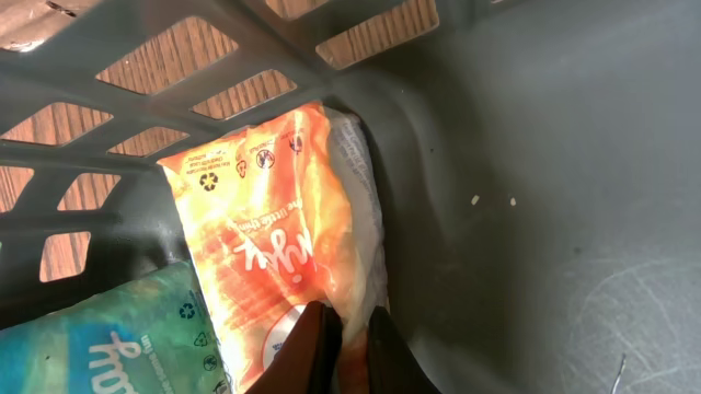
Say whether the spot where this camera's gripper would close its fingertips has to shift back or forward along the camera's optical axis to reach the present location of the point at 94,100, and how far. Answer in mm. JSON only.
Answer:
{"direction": "back", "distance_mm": 24}

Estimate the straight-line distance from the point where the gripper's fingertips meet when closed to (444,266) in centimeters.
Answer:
3.0

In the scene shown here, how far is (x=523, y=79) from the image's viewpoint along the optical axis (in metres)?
0.089

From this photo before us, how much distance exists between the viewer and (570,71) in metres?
0.085

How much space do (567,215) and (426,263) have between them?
0.123 feet

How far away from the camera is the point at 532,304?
9.1 cm

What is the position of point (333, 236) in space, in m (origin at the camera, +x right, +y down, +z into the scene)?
(-0.004, 0.009, 0.081)

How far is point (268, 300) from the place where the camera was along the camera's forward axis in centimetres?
9.0

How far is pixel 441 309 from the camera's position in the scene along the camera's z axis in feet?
0.324

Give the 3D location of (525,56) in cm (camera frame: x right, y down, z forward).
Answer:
(4.3, -3.5, 8.8)

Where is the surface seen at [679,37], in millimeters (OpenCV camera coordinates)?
(72, -36, 78)

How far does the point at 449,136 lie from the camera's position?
9.5cm

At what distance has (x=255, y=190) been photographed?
89 mm

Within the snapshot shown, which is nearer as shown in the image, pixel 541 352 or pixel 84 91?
pixel 84 91

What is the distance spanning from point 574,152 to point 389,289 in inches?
2.36

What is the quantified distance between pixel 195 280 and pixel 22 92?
0.069 m

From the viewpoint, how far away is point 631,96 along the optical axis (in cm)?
8.2

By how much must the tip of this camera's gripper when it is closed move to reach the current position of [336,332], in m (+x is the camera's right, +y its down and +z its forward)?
(-0.002, -0.003, -0.015)

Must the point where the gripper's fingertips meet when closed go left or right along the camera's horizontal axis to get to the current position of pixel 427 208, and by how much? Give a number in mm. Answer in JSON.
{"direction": "right", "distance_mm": 22}

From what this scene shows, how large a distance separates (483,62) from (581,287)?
0.061 meters

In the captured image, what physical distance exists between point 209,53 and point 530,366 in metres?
0.152

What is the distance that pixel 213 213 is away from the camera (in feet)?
0.310

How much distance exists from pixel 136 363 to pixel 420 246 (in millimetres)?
83
